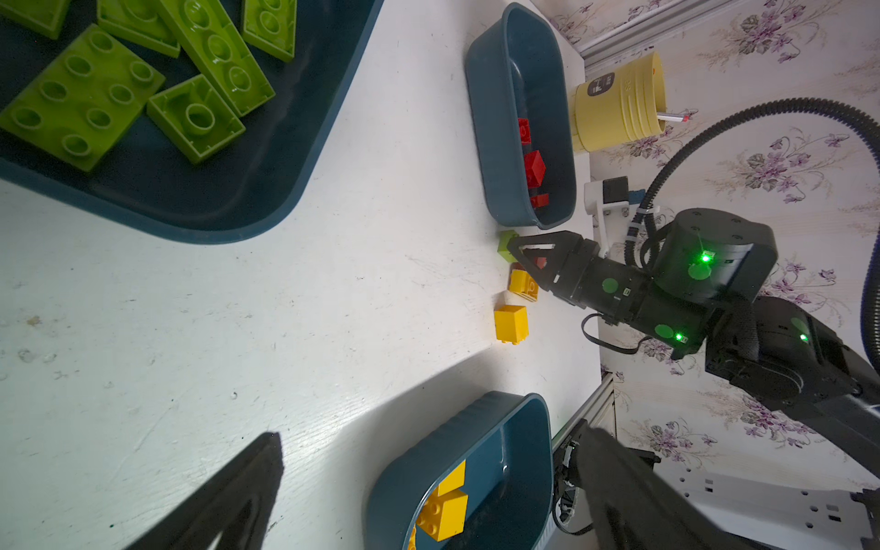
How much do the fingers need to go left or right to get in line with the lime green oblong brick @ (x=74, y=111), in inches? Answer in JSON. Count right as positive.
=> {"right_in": -7}
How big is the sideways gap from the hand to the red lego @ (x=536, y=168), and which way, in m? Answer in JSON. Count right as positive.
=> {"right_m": 0.15}
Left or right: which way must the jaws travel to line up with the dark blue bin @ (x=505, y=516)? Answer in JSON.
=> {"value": "right"}
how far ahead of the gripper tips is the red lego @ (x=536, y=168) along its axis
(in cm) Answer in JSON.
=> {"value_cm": 39}
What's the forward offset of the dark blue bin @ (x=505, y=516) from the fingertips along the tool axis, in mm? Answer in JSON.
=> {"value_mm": 154}
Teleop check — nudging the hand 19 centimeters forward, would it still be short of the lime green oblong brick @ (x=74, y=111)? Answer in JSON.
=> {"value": false}
